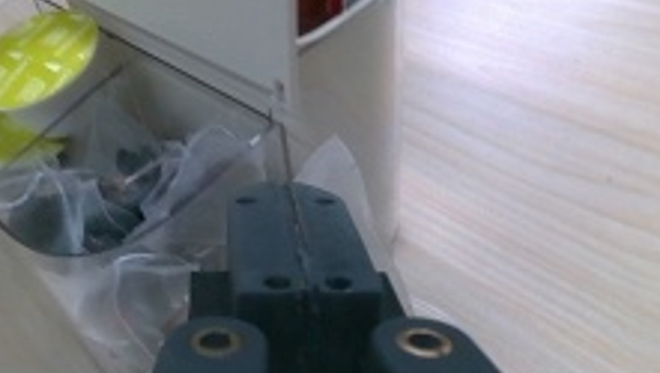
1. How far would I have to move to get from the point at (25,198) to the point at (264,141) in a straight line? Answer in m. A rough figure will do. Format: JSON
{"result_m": 0.09}
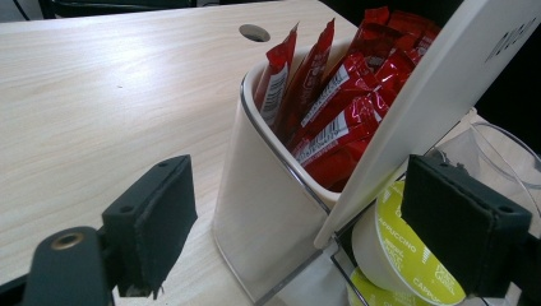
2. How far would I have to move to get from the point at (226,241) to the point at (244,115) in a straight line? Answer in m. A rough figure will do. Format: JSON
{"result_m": 0.11}
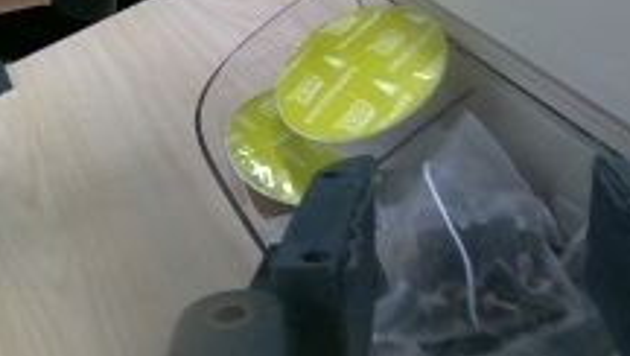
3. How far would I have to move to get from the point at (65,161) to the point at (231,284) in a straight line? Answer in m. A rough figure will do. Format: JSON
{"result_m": 0.16}
